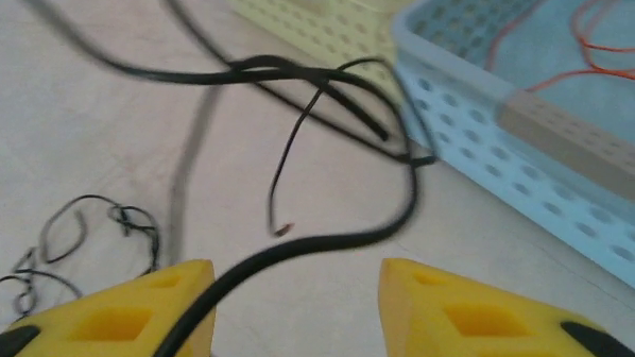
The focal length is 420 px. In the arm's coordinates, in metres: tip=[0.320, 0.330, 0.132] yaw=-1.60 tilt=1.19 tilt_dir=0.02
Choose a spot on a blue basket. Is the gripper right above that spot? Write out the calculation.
Blue basket: pixel (551, 151)
Spot straight below the gripper: below the picture
Error right in the picture ≈ 0.088 m
Error up in the picture ≈ 0.057 m
Picture right, in the arm's axes = (cos(yaw), sin(yaw)) = (cos(-1.60), sin(-1.60)) = (-0.029, -1.000)
Picture up, in the arm's axes = (-sin(yaw), cos(yaw)) = (1.000, -0.029)
Move = error right · picture right + error up · picture up = 0.088 · (-0.029, -1.000) + 0.057 · (1.000, -0.029) = (0.054, -0.090) m
Goal = tip + move = (0.320, 0.330) + (0.054, -0.090) = (0.374, 0.240) m
Length of the move = √(0.054² + (-0.090)²) = 0.105 m
Lined up (within 0.02 m)? 0.105 ≥ 0.02, so no
